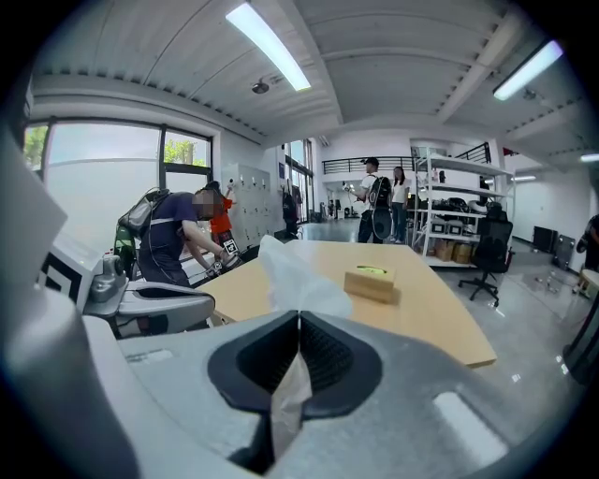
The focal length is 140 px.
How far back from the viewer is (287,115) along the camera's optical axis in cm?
202.5

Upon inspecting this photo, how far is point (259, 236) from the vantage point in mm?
2432

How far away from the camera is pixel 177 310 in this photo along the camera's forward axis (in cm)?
10.7

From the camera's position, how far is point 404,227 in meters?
2.375

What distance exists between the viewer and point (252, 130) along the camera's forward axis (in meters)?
2.341

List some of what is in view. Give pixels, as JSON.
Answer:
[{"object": "tissue", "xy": [295, 275]}]

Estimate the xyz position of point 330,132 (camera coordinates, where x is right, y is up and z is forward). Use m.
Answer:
(0.573, 2.092, 2.308)

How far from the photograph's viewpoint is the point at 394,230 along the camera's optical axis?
264.3 centimetres

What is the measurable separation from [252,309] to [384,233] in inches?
73.40

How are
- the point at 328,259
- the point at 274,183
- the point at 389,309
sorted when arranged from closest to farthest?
1. the point at 389,309
2. the point at 328,259
3. the point at 274,183

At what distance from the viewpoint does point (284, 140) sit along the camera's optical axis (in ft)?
8.491

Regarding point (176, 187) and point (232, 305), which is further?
point (176, 187)

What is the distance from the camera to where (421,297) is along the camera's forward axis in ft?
1.272

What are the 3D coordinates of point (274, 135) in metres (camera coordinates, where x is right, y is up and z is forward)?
(-0.564, 2.269, 2.599)

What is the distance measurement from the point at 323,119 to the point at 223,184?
7.051 feet

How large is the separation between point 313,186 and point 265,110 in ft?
10.857

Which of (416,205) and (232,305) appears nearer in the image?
(232,305)

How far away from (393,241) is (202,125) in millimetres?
3968
